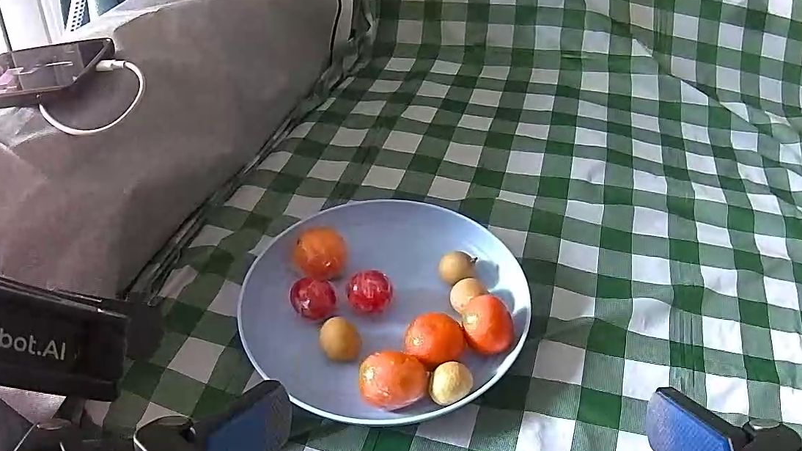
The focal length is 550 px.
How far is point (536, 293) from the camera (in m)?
0.40
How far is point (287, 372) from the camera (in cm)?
32.3
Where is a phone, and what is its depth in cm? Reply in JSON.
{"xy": [21, 78], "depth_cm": 29.2}
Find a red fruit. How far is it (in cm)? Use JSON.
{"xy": [314, 299], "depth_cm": 35.2}
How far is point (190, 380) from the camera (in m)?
0.32
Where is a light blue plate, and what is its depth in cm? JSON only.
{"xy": [396, 236], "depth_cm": 41.8}
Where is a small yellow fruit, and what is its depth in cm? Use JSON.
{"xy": [453, 382], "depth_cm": 31.2}
